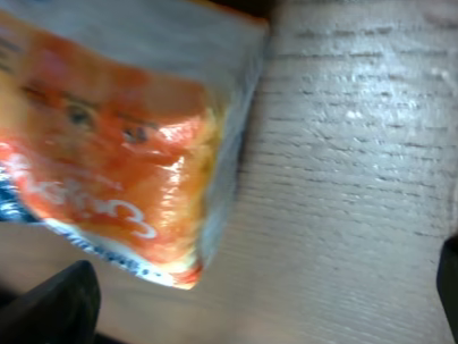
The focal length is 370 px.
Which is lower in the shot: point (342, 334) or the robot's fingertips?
point (342, 334)
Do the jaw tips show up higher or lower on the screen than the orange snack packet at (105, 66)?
lower
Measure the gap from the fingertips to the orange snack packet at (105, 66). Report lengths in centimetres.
around 6.6 centimetres
